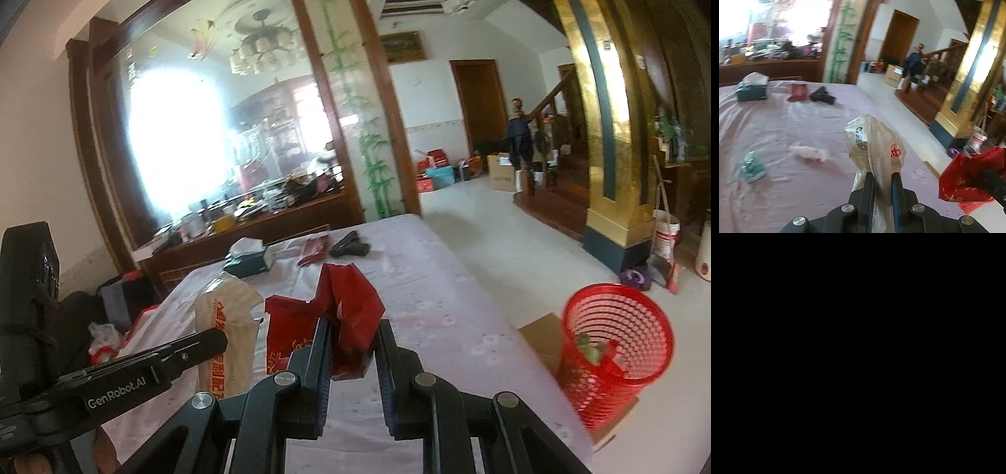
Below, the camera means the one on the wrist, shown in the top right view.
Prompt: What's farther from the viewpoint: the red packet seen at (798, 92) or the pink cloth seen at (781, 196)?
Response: the red packet

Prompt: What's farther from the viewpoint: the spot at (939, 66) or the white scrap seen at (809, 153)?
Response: the spot at (939, 66)

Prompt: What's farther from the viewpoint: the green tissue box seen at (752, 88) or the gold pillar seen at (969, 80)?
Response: the gold pillar

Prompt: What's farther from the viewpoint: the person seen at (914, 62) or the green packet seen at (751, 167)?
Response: the person

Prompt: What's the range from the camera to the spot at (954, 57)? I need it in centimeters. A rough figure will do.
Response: 299 cm

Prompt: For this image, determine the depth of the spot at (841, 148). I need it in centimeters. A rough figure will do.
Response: 43 cm

